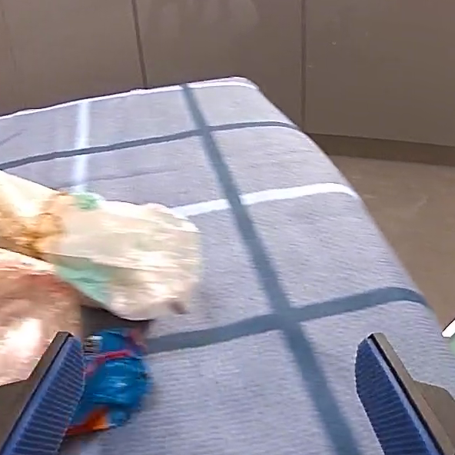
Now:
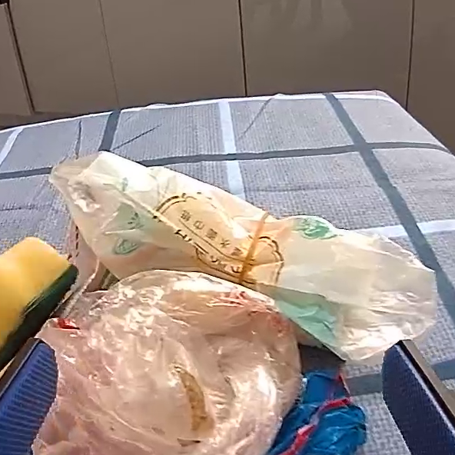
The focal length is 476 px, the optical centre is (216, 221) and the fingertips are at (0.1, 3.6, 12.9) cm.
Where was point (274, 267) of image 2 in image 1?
[56, 238]
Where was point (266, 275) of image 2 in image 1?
[50, 245]
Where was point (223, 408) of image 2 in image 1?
out of view
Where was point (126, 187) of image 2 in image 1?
out of view
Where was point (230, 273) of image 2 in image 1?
[21, 246]
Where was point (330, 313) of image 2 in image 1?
[102, 275]
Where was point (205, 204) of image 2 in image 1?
out of view
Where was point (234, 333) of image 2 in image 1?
[21, 295]
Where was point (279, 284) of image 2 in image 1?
[59, 252]
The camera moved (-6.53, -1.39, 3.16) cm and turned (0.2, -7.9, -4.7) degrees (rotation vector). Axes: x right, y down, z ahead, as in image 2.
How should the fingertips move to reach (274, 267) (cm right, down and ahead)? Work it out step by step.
Match in image 1: (56, 238)
Lens distortion: small
Without the rotation = (56, 238) rotated by (-0.2, 7.9, 4.7) degrees = (125, 229)
Disparity in x = 125 - 274 = -149 px
Pixels from centre = 125 - 216 = -91 px
Depth = (focal length * move right - pixels from centre * move ahead) / disparity = (476 * (-6.53) - (-91) * 3.16) / (-149) = (-3108.28 - (-287.56)) / (-149) = -2820.72 / (-149) = 18.9 cm
Right of the camera = (x - centre x) * depth / focal length = (274 - 216) * 18.9 / 476 = 2.3 cm
Down from the camera = (y - centre y) * depth / focal length = (267 - 221) * 18.9 / 476 = 1.8 cm
Offset = (right, down, depth) - fingertips = (2.3, 1.8, 18.9) - (0.1, 3.6, 12.9) = (2.2, -1.8, 6.0) cm
If I closed now, would that point be between the fingertips? no
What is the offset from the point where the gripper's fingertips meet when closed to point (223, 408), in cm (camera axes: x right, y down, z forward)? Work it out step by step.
Match in image 1: out of view, so can't triangulate
Estimated depth: about 13.3 cm
Right of the camera: about 0.2 cm
Down from the camera: about 5.5 cm
Offset = (right, down, depth) - fingertips = (0.2, 5.5, 13.3) - (0.1, 3.6, 12.9) = (0.1, 1.9, 0.4) cm
If I closed now, would that point be between the fingertips? no
